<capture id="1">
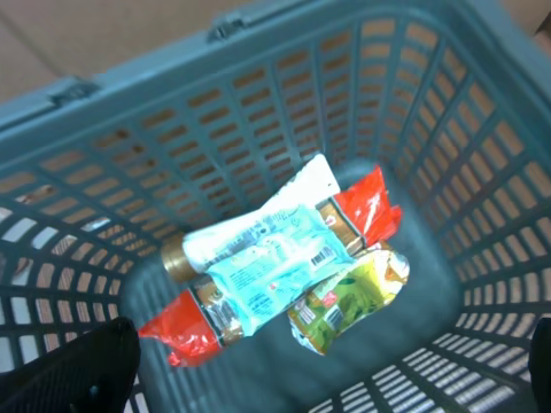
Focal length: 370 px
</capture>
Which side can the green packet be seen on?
right

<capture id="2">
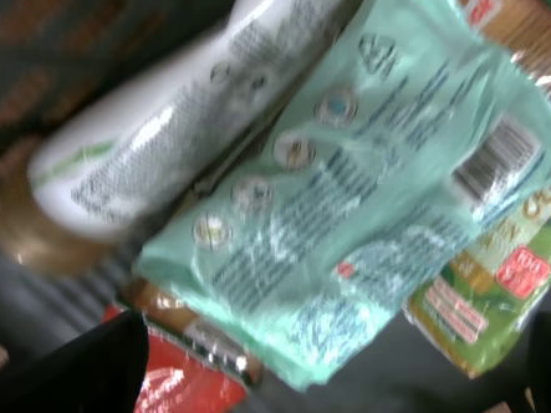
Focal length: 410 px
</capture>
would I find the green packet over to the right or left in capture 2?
right

